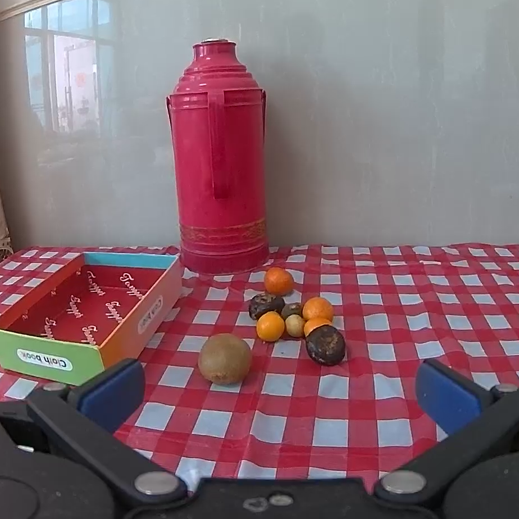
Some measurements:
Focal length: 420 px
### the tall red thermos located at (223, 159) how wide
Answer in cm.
13.9 cm

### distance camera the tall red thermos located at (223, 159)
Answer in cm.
58.3 cm

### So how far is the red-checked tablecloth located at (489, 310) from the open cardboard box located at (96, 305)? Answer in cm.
55.0 cm

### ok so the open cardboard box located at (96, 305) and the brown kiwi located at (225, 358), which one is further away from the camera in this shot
the open cardboard box

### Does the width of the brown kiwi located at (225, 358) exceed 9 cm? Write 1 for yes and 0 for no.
0

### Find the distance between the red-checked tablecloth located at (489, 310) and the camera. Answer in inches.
20.4 in

